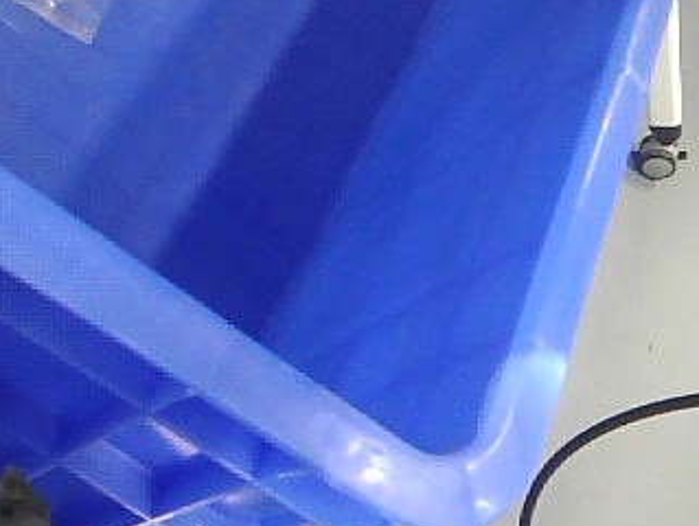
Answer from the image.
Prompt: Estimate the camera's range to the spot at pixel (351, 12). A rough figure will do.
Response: 47 cm

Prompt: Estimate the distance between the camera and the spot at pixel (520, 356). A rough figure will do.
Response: 23 cm

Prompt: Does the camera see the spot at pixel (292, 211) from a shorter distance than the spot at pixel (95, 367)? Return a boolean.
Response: False

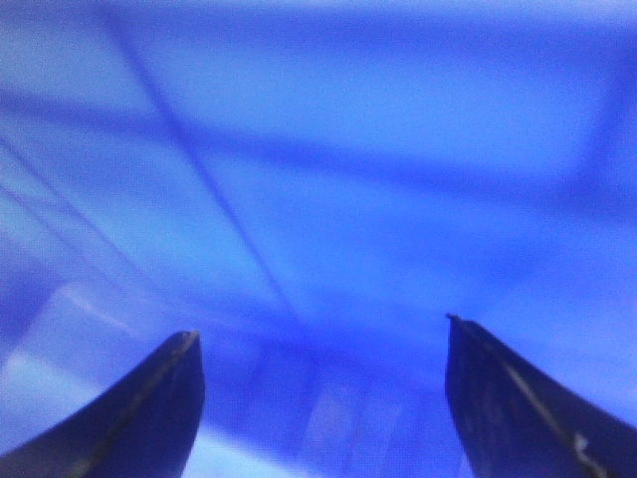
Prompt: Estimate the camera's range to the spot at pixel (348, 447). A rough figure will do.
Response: 18 cm

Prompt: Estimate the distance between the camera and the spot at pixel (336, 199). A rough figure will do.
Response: 9 cm

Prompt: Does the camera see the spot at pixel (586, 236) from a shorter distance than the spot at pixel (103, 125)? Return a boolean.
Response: True

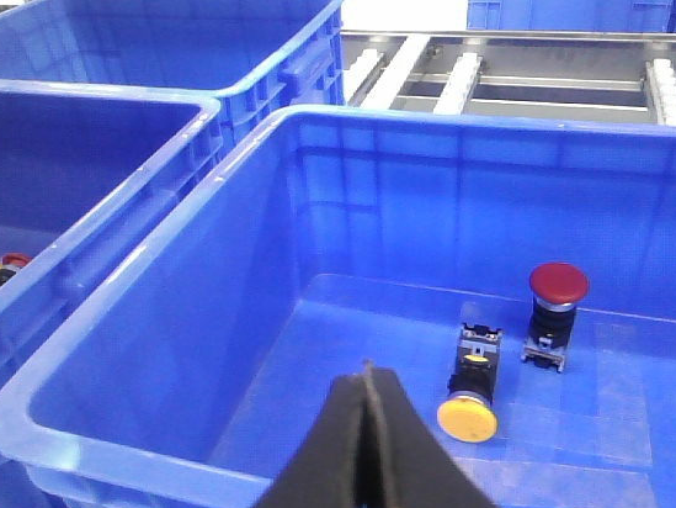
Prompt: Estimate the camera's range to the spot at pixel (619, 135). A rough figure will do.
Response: 40 cm

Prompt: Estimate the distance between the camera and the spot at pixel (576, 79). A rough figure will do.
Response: 103 cm

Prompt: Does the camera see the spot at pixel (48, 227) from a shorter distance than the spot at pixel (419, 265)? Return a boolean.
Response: False

